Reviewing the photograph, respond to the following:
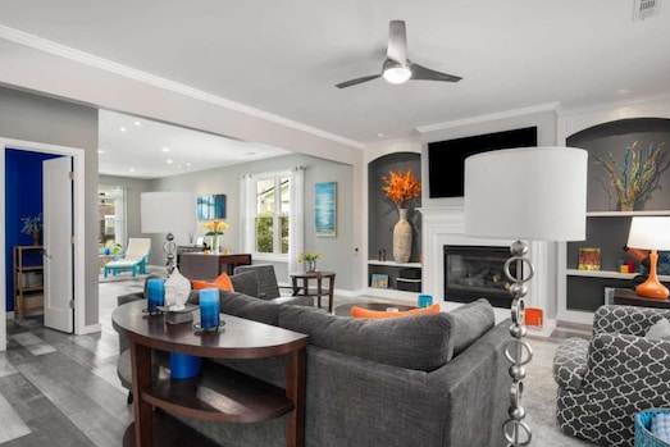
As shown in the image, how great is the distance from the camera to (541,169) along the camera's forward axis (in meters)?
1.28

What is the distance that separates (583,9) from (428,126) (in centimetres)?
289

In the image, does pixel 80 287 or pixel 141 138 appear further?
pixel 141 138

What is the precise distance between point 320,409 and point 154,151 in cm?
738

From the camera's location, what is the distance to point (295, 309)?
1.70 meters

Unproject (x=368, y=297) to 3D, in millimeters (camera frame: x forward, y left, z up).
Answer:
(6501, -589, -1295)

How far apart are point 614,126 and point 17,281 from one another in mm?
8019

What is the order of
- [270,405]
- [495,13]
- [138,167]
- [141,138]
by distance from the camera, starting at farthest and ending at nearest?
[138,167] > [141,138] > [495,13] > [270,405]

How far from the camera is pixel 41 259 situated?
5.63 meters

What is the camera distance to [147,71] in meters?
3.68

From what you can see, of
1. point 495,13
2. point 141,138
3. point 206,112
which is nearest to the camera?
point 495,13

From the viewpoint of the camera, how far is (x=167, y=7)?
104 inches

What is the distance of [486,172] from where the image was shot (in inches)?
54.6

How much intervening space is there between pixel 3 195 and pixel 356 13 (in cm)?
389

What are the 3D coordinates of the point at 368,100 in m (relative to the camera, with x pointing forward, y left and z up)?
(4.45, -0.40, 1.45)

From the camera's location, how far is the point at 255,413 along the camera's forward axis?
4.37 ft

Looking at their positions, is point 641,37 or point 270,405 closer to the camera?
point 270,405

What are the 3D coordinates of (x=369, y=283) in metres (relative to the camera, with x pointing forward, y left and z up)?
(6.78, -0.64, -1.09)

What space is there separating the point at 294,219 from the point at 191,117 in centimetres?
364

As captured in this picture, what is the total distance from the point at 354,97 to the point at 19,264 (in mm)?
4988

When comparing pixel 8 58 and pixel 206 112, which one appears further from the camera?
pixel 206 112

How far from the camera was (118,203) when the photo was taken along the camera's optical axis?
1072cm

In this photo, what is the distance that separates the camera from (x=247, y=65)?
11.7 feet
